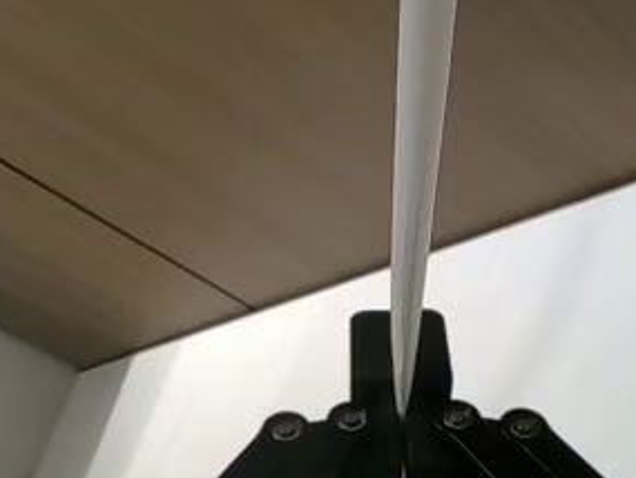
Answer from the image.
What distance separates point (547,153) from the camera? Around 15.6 in
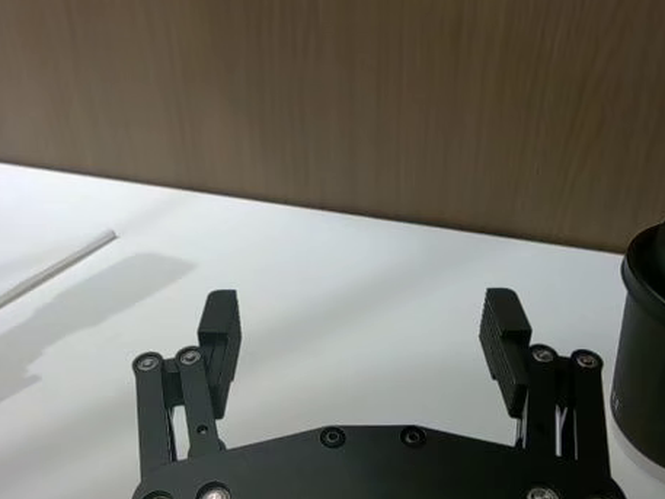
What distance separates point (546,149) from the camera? Around 14.9 in
